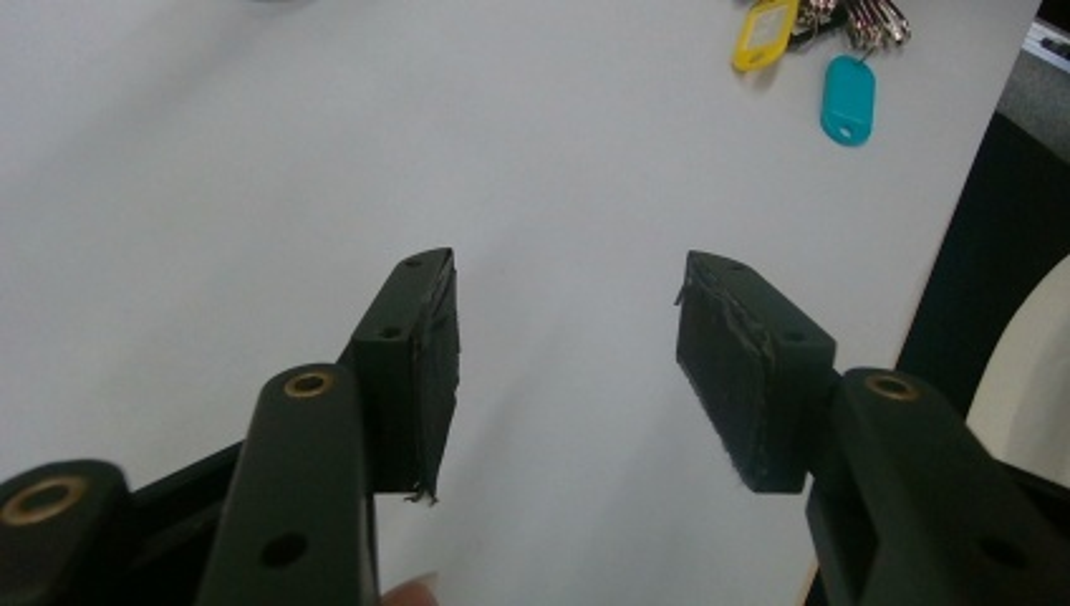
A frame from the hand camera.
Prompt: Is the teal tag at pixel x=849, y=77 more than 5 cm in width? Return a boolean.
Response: False

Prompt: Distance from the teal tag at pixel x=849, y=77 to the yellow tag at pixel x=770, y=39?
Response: Roughly 4.0 cm.

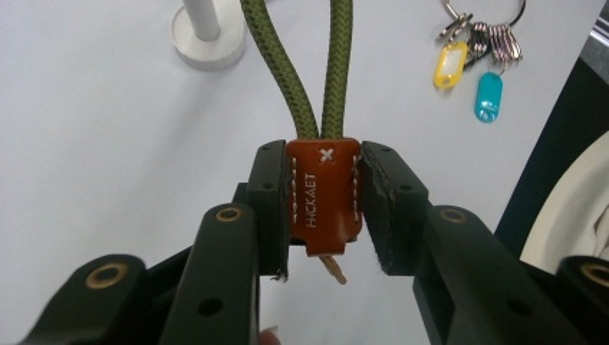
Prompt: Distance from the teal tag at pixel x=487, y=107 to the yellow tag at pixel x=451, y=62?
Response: Roughly 5.1 cm.

